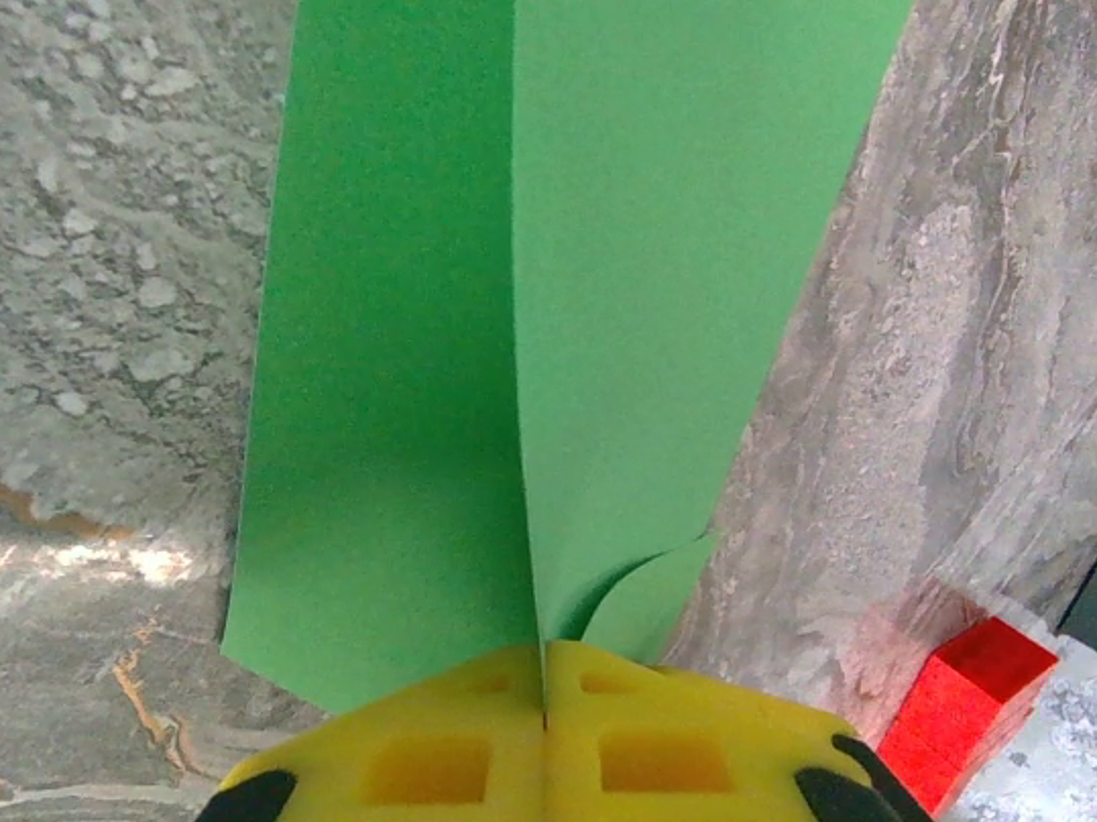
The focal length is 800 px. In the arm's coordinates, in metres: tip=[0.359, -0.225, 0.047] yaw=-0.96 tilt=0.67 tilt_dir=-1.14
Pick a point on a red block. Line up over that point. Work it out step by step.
Red block: at (973, 692)
Where the gripper would land: (428, 567)
Offset right in the picture ~ 0.233 m
Offset up in the picture ~ -0.201 m
Picture right, in the arm's axes = (cos(yaw), sin(yaw)) = (cos(-0.96), sin(-0.96)) = (0.574, -0.819)
Picture up, in the arm's axes = (-sin(yaw), cos(yaw)) = (0.819, 0.574)
Move = offset right * picture right + offset up * picture up = 0.233 * (0.574, -0.819) + (-0.201) * (0.819, 0.574) = (-0.031, -0.306) m
Target = tip + move = (0.359, -0.225) + (-0.031, -0.306) = (0.328, -0.531) m
Length of the move = sqrt((-0.031)**2 + (-0.306)**2) = 0.308 m
Lined up to begin with (within 0.02 m)? 0.308 >= 0.02, so no
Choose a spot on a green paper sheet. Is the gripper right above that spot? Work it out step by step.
Green paper sheet: at (574, 121)
Where the gripper would land: (428, 567)
Offset right in the picture ~ 0.026 m
Offset up in the picture ~ 0.056 m
Picture right, in the arm's axes = (cos(yaw), sin(yaw)) = (cos(-0.96), sin(-0.96)) = (0.574, -0.819)
Picture up, in the arm's axes = (-sin(yaw), cos(yaw)) = (0.819, 0.574)
Move = offset right * picture right + offset up * picture up = 0.026 * (0.574, -0.819) + 0.056 * (0.819, 0.574) = (0.061, 0.011) m
Target = tip + move = (0.359, -0.225) + (0.061, 0.011) = (0.420, -0.214) m
Length of the move = sqrt(0.061**2 + 0.011**2) = 0.062 m
Lined up (within 0.02 m)? 0.062 >= 0.02, so no
